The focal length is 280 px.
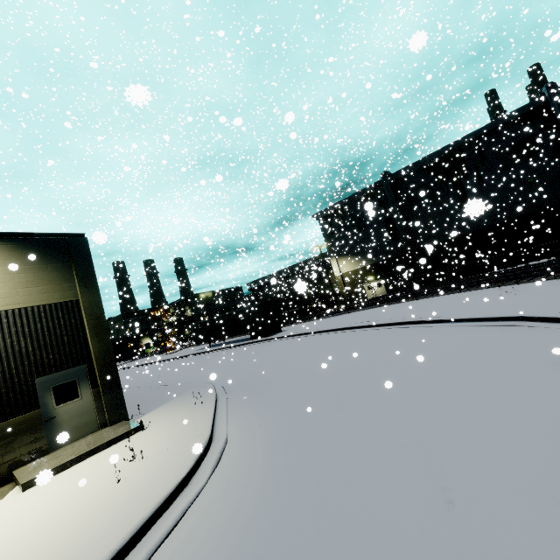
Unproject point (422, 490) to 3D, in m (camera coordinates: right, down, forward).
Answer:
(2.01, 2.98, 3.96)

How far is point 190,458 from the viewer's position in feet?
21.0

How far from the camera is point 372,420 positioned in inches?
249

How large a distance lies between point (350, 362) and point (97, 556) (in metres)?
9.33

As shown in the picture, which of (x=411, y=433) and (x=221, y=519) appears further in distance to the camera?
(x=411, y=433)

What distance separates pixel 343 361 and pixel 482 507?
8.58 metres

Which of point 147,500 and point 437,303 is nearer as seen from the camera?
point 147,500

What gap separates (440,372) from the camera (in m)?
7.92

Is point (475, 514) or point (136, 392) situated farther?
point (136, 392)

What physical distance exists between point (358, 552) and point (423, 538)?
77 centimetres

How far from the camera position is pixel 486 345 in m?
9.03

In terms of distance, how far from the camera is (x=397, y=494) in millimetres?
4004

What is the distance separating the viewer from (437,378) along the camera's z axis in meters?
7.55

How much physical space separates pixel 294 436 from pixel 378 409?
6.97ft

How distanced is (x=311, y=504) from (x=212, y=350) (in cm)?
3034

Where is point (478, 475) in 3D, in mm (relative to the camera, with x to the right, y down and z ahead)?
(2783, 2746, 3932)

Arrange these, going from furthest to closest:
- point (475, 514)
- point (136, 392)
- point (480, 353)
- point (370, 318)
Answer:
1. point (370, 318)
2. point (136, 392)
3. point (480, 353)
4. point (475, 514)

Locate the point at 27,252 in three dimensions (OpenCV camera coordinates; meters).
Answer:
(-9.23, -1.01, 10.23)

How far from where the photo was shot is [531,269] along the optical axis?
22.1 meters

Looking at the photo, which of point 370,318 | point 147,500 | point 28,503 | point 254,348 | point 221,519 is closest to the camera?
point 221,519

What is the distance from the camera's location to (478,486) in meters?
3.76

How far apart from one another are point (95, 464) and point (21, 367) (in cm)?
440

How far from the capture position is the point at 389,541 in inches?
132
